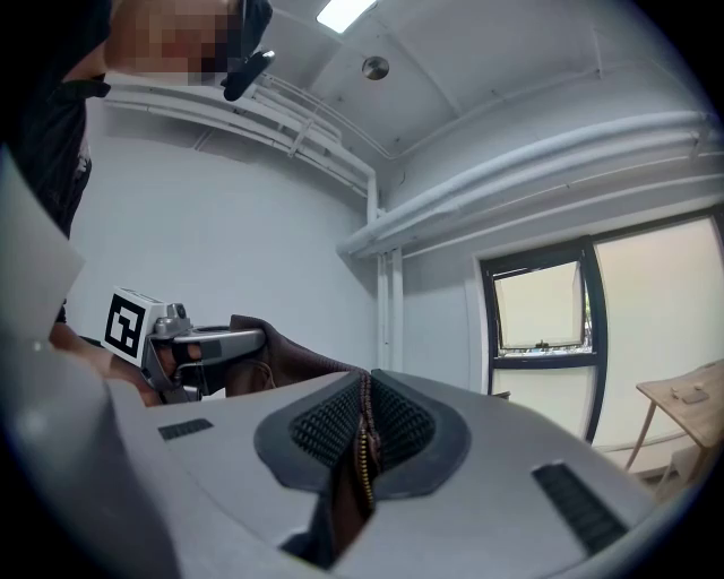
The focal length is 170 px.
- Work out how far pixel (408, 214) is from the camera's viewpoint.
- around 109.3 cm
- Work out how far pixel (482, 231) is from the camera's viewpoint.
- around 117.0 cm
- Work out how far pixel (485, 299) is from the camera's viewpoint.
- around 131.3 cm
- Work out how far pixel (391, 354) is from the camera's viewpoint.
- around 143.7 cm
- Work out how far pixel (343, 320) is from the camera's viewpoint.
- around 166.7 cm
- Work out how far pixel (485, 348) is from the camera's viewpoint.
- around 116.7 cm
